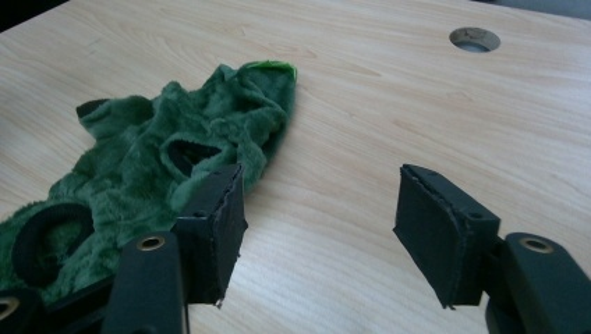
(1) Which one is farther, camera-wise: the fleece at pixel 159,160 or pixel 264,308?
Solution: the fleece at pixel 159,160
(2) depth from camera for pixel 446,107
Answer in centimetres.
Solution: 25.9 centimetres
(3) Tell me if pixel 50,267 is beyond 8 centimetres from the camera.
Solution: yes
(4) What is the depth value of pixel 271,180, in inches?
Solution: 9.0 inches
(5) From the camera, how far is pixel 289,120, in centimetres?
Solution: 26.5 centimetres
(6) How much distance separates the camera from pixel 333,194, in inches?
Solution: 8.5 inches
